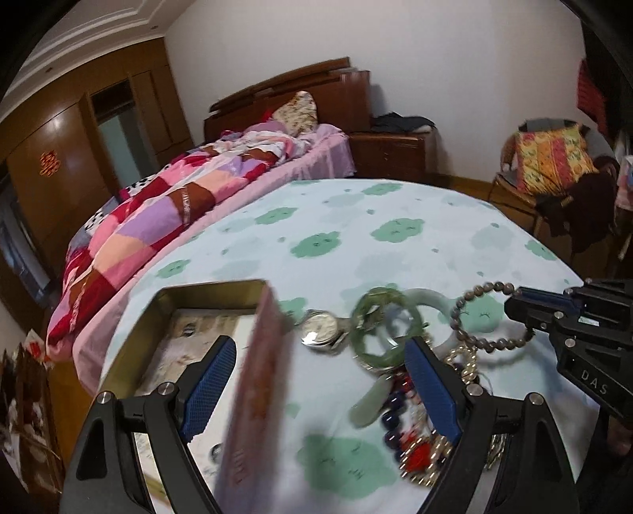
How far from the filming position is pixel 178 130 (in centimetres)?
259.8

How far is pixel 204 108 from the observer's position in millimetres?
2372

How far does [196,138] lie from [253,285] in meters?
3.685

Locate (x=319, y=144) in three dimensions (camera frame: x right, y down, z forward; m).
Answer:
(0.001, -0.811, 1.400)

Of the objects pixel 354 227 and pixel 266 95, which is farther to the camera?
pixel 266 95

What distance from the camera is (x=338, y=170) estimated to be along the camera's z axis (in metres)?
1.461

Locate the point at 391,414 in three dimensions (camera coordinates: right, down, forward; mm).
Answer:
(48, 95, 138)

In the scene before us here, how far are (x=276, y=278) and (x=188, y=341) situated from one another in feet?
0.413

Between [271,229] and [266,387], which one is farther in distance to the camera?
[271,229]

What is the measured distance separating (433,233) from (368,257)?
91mm

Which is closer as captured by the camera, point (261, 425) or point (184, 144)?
point (261, 425)

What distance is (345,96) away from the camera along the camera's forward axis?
4.529ft

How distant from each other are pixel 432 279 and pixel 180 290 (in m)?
0.267

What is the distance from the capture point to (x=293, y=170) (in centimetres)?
117.5

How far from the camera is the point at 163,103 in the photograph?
87.43 inches

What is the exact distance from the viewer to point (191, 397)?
0.069 meters

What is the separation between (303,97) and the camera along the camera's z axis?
4.806 ft
